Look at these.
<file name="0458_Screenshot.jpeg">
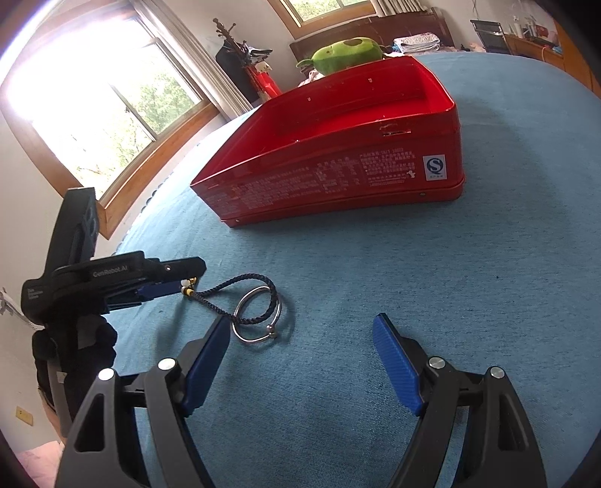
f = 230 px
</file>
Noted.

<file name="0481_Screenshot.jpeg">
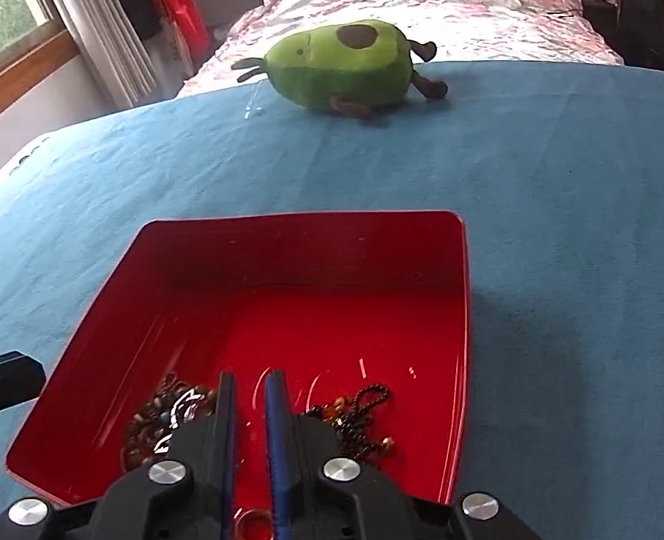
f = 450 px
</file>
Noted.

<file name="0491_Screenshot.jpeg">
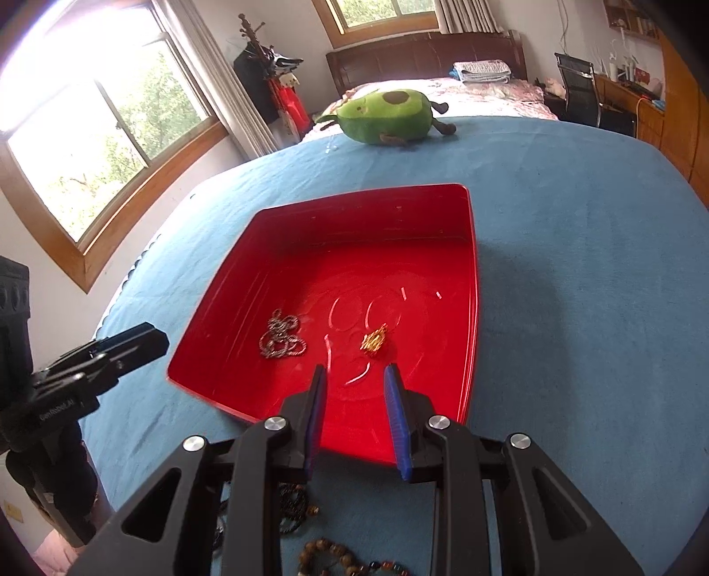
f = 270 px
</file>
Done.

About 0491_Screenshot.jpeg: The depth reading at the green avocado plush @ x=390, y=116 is 39 centimeters.
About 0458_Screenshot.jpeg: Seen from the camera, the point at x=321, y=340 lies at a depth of 13 centimeters.
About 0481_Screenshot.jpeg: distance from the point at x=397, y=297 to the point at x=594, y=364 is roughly 15 centimeters
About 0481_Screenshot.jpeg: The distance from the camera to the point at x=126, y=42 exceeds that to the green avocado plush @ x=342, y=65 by 127 centimeters.
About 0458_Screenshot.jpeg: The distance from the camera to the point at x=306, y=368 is 12 centimeters.
